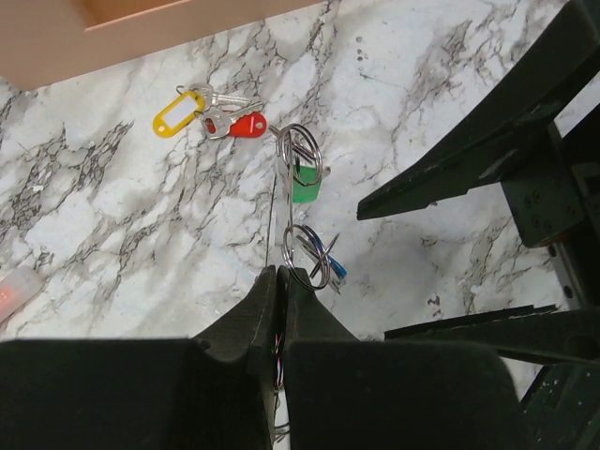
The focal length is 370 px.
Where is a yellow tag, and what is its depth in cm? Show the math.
Position in the image: (178, 111)
Opposite edges: (156, 133), (200, 95)
Apparent size = √((200 − 156)² + (133 − 95)²) = 58 px
Real size ≈ 4.8 cm
Depth = focal length × real size ÷ apparent size = 370 × 4.8 ÷ 58 = 30.6 cm
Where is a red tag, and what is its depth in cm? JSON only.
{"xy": [246, 124], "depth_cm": 30.3}
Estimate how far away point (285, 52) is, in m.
0.316
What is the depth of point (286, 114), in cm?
30.6
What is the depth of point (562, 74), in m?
0.119
